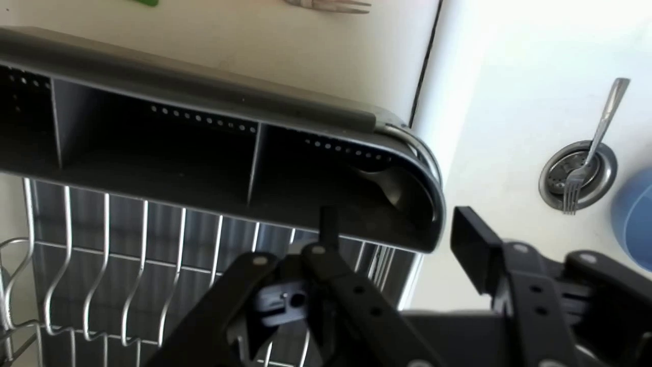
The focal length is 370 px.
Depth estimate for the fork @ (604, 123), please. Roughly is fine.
about 527 millimetres
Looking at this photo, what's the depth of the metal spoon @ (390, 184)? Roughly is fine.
about 228 millimetres
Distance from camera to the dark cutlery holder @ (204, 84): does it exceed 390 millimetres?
no
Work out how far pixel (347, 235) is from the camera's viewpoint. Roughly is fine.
about 200 millimetres
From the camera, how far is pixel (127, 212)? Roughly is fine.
about 316 millimetres
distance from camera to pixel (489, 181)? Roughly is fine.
about 556 millimetres
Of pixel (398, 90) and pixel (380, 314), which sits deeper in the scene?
pixel (398, 90)
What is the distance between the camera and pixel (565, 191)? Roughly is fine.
about 566 millimetres
